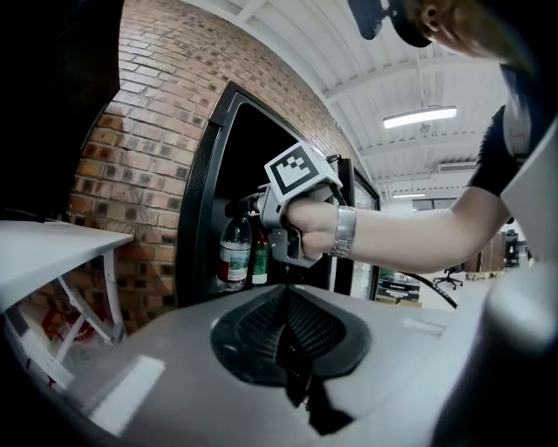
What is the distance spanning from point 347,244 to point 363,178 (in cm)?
39.7

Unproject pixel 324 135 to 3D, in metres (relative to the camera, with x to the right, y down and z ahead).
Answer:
(0.459, -0.925, 1.232)

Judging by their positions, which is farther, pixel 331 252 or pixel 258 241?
pixel 258 241

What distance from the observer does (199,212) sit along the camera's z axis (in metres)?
0.14

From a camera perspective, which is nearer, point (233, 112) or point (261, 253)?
point (233, 112)

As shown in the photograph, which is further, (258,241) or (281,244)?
(258,241)

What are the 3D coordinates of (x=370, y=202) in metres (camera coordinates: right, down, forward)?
(0.422, -0.094, 0.554)

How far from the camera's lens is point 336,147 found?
4.807 ft

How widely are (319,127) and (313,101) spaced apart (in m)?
0.35

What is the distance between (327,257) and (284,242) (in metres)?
0.23

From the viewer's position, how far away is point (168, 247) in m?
0.37

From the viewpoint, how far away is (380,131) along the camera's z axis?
1.94 meters

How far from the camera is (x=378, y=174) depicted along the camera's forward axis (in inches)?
131.95

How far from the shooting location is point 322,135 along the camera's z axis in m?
1.18

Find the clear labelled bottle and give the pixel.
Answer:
[234, 252]

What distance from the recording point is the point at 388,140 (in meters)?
2.12

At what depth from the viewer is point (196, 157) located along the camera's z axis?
5.23 inches

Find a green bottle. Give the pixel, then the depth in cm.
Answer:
(261, 257), 30.8 cm

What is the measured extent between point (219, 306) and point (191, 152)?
0.58 metres
